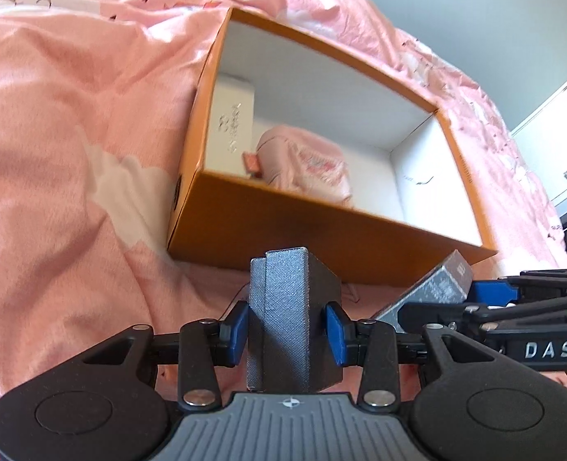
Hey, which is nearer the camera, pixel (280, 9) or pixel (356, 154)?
pixel (356, 154)

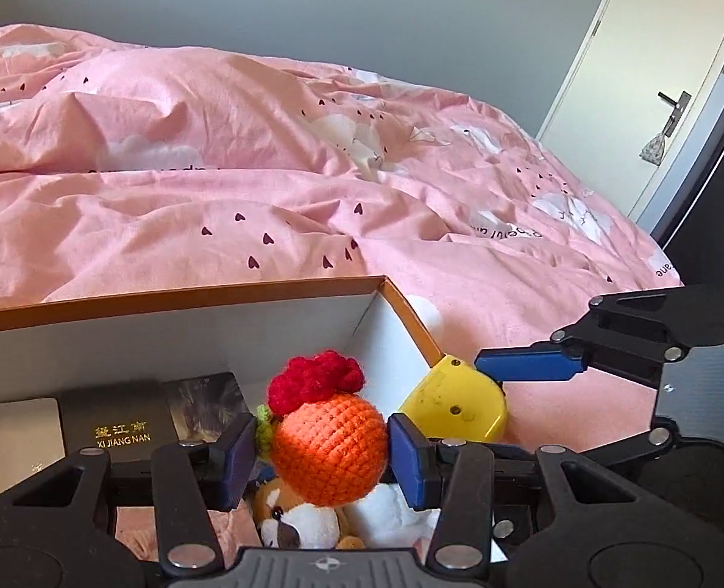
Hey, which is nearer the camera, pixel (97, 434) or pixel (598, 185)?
pixel (97, 434)

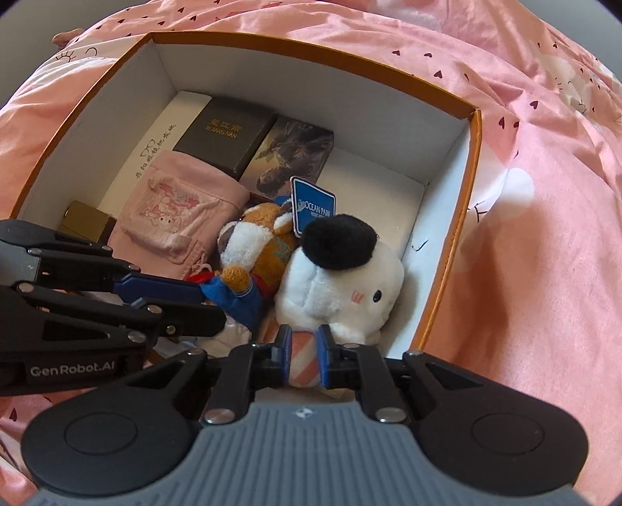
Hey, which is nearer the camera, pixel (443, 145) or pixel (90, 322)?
pixel (90, 322)

